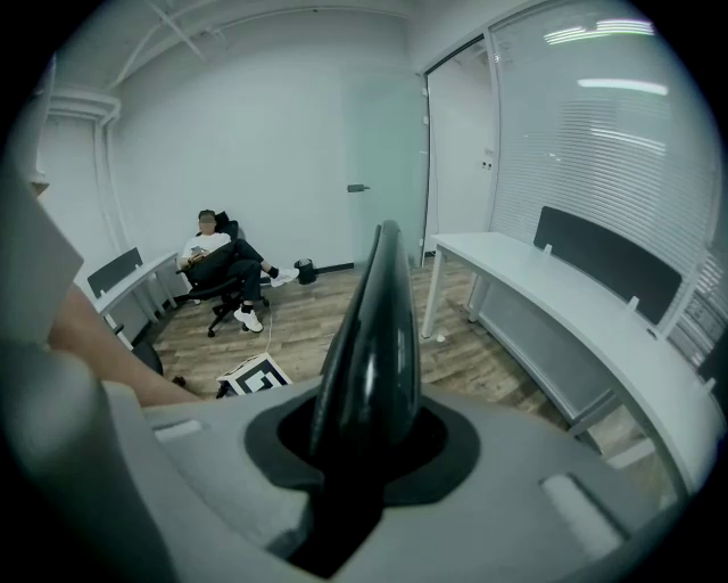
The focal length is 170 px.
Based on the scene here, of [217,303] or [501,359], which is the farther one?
[217,303]

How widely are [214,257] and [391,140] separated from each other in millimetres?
1952

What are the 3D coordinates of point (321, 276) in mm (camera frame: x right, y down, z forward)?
(-556, -186, 2158)

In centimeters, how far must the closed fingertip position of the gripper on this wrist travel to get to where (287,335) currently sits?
140.5

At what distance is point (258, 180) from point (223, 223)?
0.607 meters

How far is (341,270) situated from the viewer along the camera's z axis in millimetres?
2211

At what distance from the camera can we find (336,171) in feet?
5.085

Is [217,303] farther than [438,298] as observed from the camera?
Yes

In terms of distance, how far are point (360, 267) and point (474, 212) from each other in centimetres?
196.6

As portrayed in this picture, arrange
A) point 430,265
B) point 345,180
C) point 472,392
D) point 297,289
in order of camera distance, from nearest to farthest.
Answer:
1. point 472,392
2. point 345,180
3. point 297,289
4. point 430,265

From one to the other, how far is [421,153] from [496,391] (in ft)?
7.187

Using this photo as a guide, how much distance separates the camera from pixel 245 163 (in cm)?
130.3

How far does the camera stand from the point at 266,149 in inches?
50.90

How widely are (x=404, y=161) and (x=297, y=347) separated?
2022 millimetres

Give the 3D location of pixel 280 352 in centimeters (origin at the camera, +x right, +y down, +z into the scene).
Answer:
(-63.4, 46.5, 117.6)

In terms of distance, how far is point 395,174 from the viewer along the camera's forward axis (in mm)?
1574

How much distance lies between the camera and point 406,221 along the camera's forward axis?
6.084 feet

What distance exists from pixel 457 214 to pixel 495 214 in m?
1.423

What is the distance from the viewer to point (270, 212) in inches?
64.26

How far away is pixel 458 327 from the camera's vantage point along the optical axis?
51.03 inches

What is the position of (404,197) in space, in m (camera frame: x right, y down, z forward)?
(0.432, -1.013, 1.711)

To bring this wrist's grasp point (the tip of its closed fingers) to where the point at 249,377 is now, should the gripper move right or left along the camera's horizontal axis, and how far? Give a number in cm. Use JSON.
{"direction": "left", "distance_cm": 13.7}

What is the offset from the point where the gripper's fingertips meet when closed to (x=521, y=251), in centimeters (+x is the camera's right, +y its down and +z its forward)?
(80.9, -25.5, 57.9)

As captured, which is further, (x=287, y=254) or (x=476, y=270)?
(x=287, y=254)

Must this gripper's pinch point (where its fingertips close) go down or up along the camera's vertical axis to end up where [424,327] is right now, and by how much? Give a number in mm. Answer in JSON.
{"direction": "down", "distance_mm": 215}

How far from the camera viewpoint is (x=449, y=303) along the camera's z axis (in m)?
1.556

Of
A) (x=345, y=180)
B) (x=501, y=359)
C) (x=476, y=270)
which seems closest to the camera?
(x=476, y=270)
